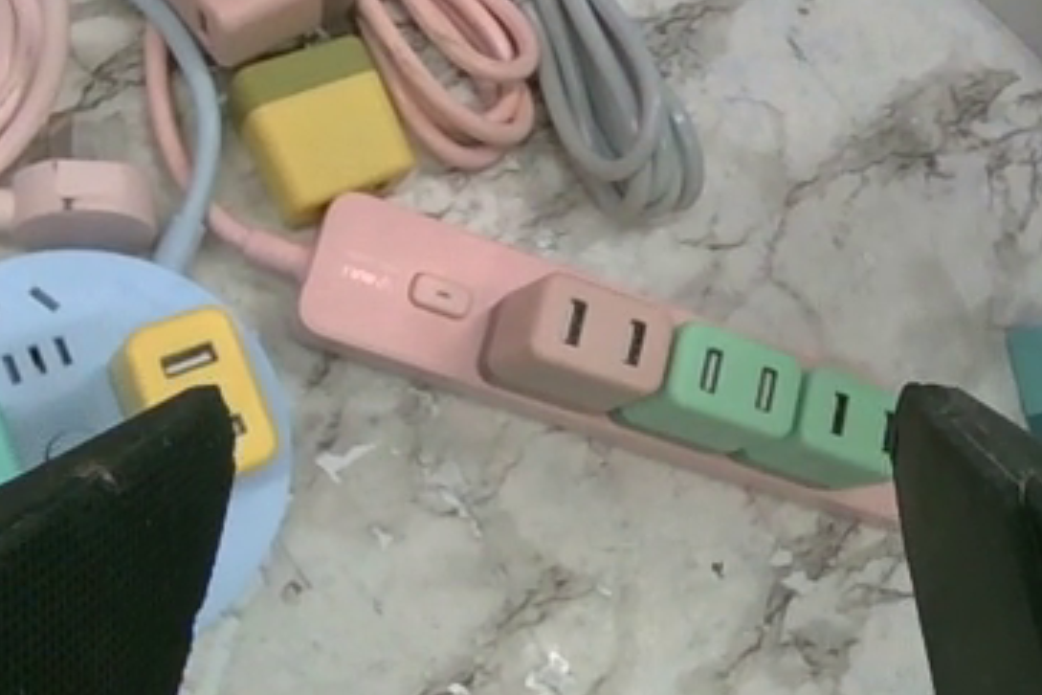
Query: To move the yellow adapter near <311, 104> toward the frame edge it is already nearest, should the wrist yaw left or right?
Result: right
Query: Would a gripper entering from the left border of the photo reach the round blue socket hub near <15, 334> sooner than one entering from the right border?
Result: yes
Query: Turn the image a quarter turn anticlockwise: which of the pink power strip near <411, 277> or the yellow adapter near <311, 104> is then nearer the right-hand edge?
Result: the pink power strip
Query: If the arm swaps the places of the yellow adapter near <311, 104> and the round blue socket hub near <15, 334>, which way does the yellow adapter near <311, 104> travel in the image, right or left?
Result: left
